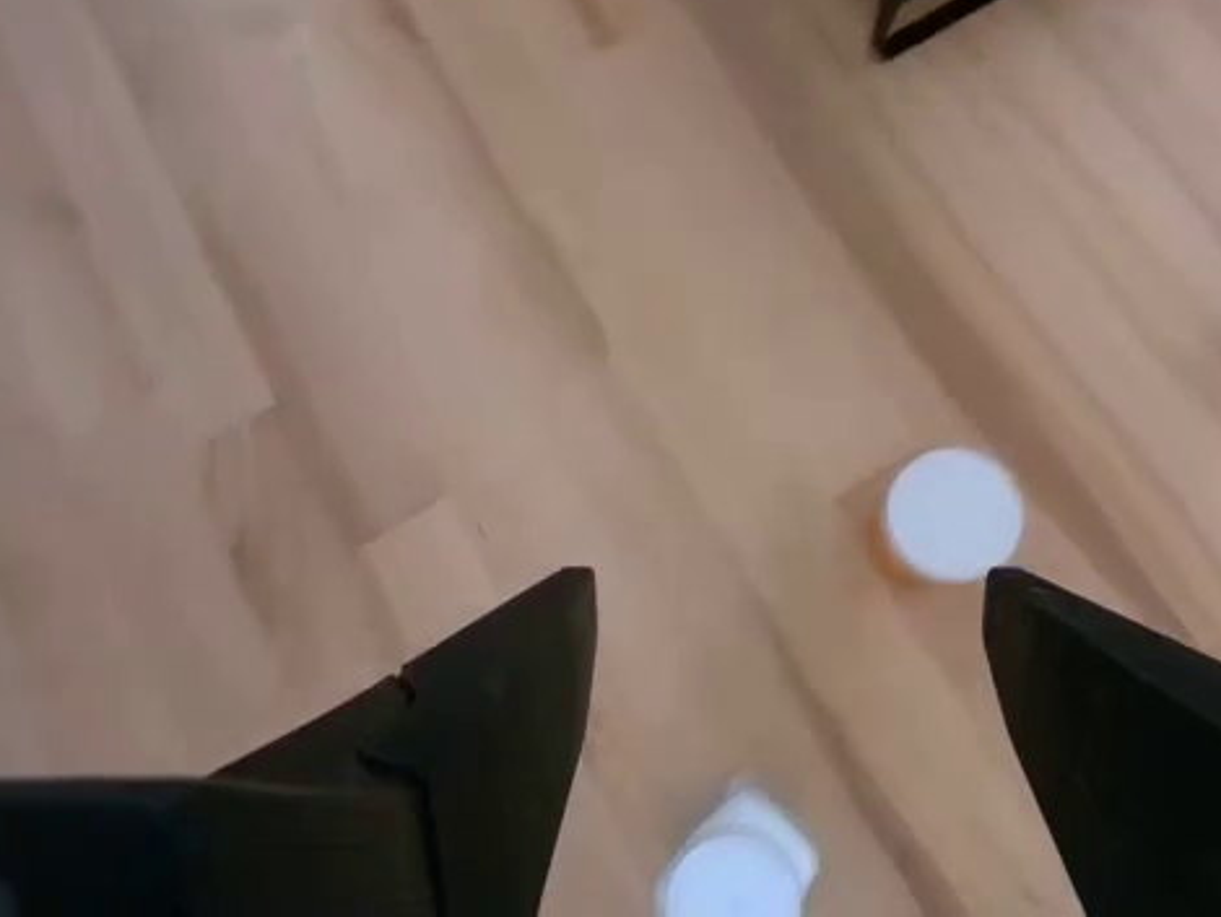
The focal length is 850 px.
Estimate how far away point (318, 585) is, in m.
0.355
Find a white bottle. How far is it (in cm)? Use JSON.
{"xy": [733, 874], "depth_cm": 24.5}
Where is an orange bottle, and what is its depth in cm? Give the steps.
Pixel: (949, 513)
Endpoints: (879, 515), (1024, 515)
Apparent size = 1024 - 879 = 145 px
True size: about 4.9 cm
Distance from the camera = focal length * true size / apparent size = 850 * 4.9 / 145 = 28.7 cm
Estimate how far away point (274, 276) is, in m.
0.389
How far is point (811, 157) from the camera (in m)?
0.391
